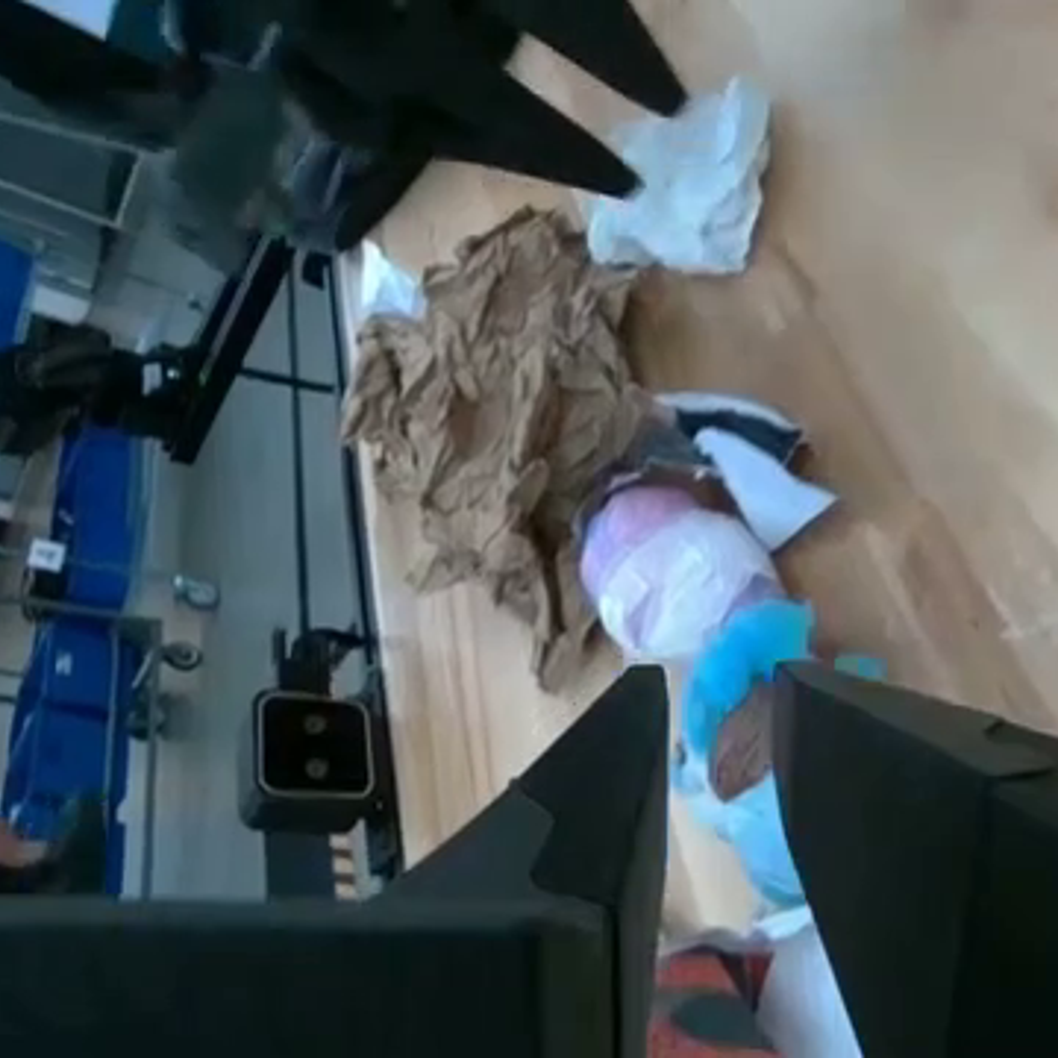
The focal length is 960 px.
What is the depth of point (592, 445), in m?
0.281
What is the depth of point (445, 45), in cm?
22.3
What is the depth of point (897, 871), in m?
0.068
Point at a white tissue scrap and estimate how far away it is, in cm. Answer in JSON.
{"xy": [677, 230], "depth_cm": 27.6}
